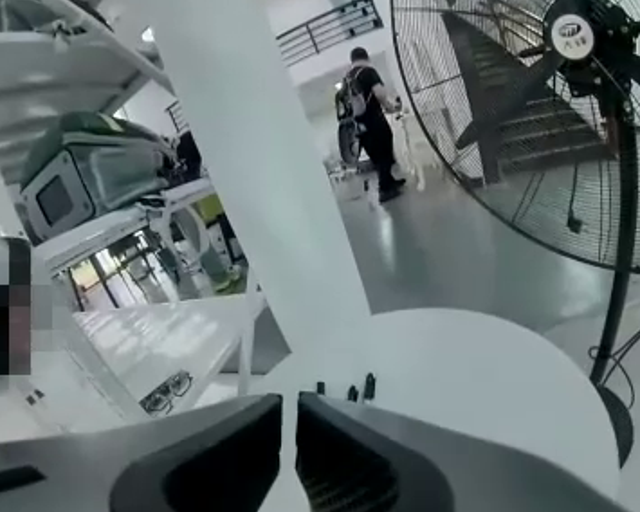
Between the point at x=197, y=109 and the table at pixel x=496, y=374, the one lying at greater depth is the point at x=197, y=109.
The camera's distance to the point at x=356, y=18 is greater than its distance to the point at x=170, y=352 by 374.5 cm.
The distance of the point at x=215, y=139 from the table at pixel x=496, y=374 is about 68.9 cm.
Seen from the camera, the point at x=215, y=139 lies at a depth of 57.2 cm.
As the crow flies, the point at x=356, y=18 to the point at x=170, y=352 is 642.1 cm.
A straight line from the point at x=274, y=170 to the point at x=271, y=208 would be 8.9 cm long.
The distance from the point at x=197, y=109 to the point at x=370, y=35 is 570.9 cm.
